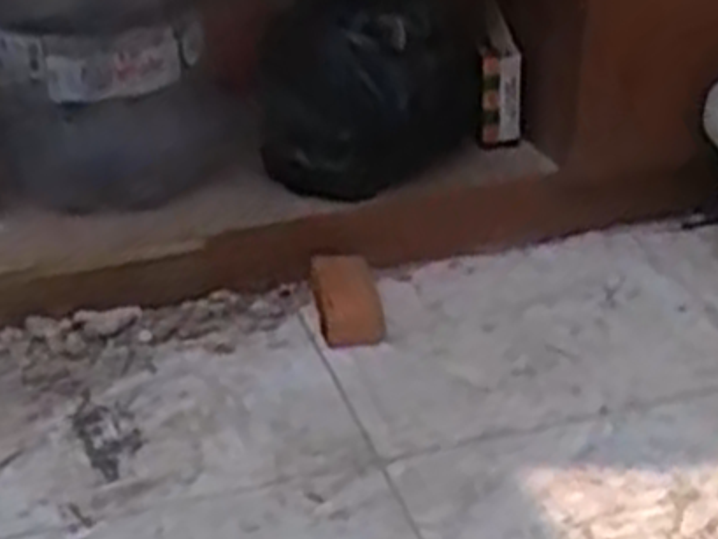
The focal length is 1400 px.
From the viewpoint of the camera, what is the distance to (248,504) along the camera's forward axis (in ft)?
3.806

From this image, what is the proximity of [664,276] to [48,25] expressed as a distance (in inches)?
27.02

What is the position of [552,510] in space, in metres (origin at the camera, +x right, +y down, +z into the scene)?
(0.157, 0.196, 1.147)

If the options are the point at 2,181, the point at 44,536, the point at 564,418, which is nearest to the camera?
the point at 44,536

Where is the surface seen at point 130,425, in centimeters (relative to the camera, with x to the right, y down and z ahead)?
(-20.3, 13.9, 124.3)

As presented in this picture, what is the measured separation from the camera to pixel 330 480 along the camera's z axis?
1.186 meters

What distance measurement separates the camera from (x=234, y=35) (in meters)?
1.381

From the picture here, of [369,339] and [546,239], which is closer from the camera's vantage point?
[369,339]

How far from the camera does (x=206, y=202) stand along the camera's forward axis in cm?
140.7

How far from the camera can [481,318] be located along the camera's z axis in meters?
1.393

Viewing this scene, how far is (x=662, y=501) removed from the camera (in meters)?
1.168

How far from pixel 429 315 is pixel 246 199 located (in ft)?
0.722

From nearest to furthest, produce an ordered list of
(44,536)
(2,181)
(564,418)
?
(44,536), (564,418), (2,181)

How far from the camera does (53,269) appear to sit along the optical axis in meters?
1.297

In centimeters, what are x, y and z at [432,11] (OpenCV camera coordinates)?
(7.7, -27.1, 147.0)

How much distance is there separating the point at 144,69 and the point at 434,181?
1.152ft

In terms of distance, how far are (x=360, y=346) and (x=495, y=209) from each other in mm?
274

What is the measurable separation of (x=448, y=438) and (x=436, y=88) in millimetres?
424

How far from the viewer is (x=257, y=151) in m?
1.471

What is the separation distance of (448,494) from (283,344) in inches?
10.35

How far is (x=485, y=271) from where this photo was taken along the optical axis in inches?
58.63

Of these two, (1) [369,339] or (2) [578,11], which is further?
(2) [578,11]
